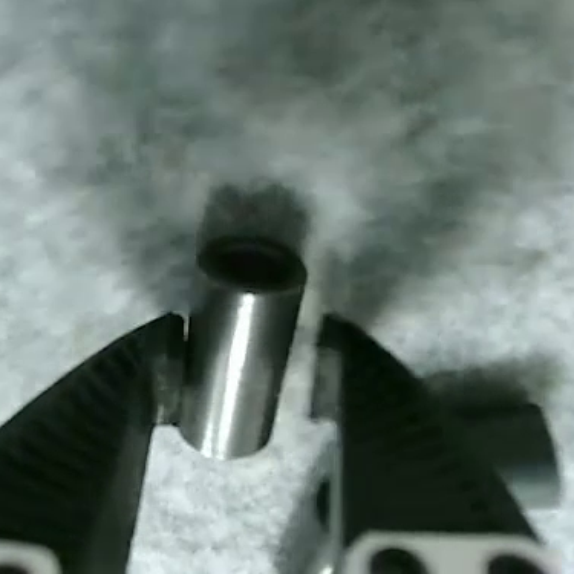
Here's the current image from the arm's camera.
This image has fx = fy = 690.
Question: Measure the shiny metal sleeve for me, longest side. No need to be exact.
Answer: about 4 cm

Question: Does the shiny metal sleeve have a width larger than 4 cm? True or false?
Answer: false

